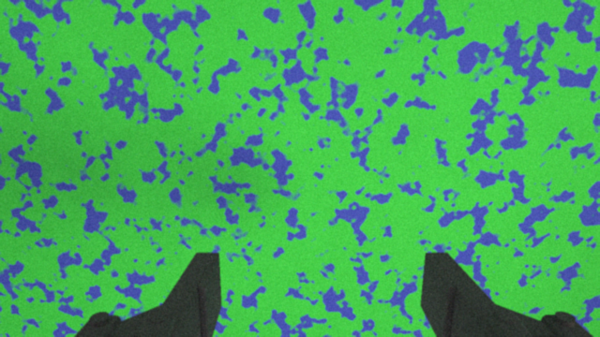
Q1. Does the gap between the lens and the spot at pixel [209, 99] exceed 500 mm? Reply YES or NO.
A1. NO.

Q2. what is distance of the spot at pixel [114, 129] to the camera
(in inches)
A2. 8.7 in.

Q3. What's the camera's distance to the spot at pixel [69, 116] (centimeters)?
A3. 22.0 cm.

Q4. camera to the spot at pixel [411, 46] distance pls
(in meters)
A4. 0.206 m.

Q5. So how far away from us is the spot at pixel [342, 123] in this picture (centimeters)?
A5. 21.9 cm.

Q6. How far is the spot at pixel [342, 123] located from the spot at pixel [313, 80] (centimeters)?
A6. 2.8 cm.

